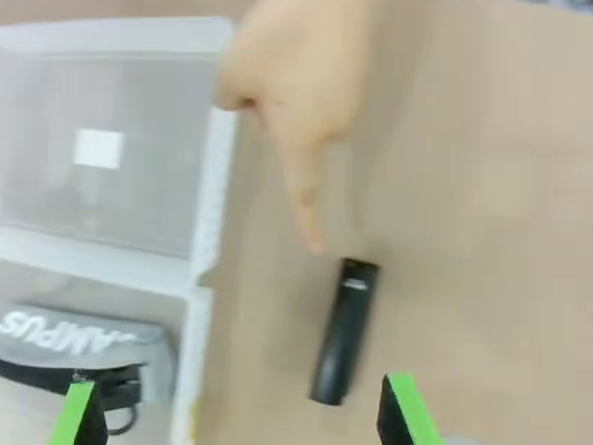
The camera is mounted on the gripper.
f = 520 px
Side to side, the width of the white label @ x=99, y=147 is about 3.5 centimetres.
